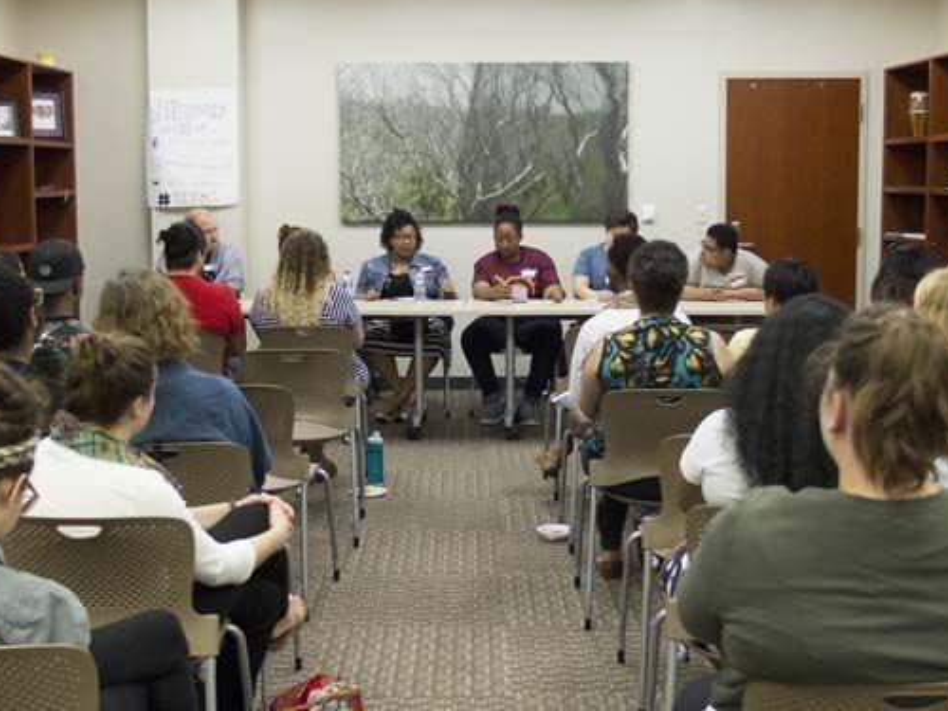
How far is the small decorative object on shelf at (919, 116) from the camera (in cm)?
721.5
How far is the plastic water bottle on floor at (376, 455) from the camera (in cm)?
562.1
